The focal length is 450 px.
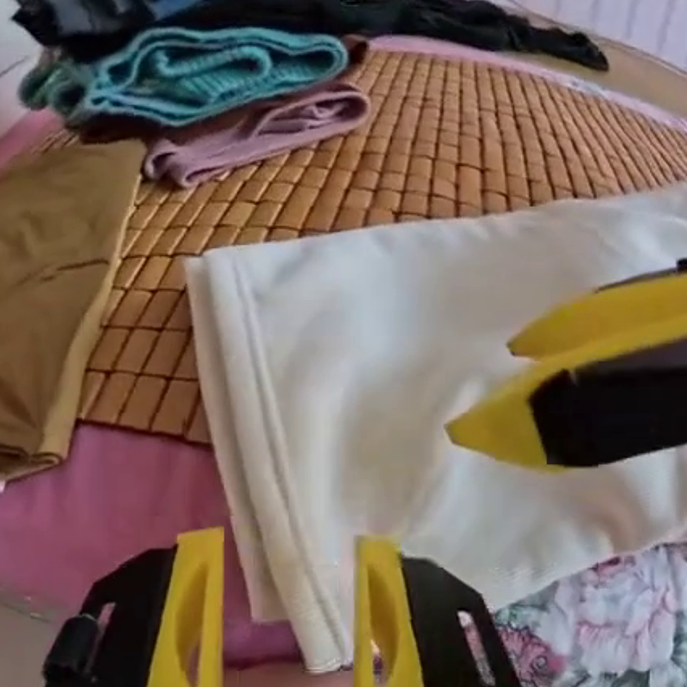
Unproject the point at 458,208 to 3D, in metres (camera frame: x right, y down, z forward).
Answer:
(0.100, -0.123, 0.408)

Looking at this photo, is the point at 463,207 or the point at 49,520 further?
the point at 463,207

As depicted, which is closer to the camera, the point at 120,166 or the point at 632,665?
the point at 632,665

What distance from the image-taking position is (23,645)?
551 mm

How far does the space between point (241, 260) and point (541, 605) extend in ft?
0.893

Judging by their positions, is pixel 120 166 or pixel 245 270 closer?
pixel 245 270

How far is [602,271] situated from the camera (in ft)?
0.868

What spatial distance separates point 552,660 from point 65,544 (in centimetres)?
28.6

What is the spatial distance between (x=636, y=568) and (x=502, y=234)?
0.724ft

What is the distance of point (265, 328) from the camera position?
26.9 centimetres

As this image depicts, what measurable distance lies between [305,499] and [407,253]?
0.559 feet

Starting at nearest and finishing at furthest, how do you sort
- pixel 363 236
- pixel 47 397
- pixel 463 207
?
pixel 47 397 < pixel 363 236 < pixel 463 207

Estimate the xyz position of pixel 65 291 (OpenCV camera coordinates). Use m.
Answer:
(-0.197, -0.053, 0.304)

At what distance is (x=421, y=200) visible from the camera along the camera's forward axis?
1.345ft

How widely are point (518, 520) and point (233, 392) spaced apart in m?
0.159

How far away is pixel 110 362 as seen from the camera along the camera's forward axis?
29.1 centimetres

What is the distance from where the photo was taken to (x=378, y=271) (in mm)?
290

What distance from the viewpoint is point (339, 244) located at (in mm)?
309

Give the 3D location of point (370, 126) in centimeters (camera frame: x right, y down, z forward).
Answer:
(3.4, -25.5, 52.6)

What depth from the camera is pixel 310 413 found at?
0.233 metres

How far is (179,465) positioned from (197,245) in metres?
0.196

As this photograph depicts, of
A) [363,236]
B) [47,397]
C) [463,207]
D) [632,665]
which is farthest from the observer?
[463,207]

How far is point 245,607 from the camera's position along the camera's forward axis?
19.7cm
